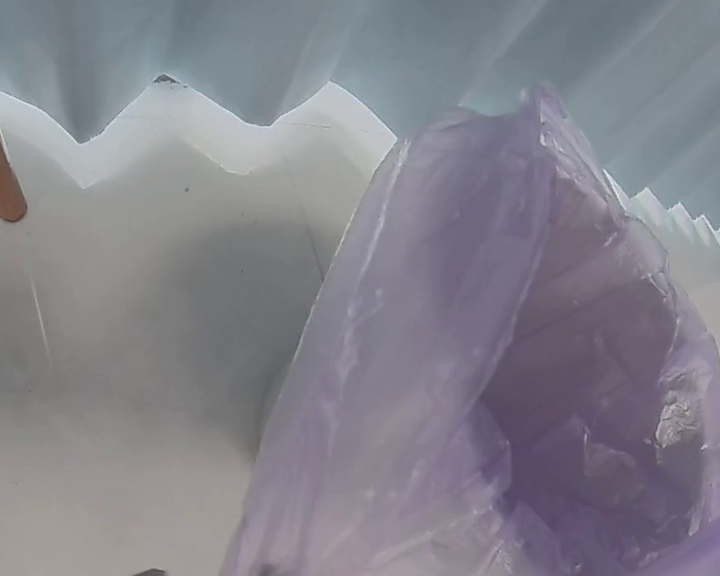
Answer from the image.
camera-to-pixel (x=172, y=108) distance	496mm
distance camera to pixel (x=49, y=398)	279mm
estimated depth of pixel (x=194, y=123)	499mm
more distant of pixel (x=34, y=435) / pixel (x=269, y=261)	pixel (x=269, y=261)
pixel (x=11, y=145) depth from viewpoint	372mm
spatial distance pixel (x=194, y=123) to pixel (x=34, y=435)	407mm
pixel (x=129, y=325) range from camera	343mm
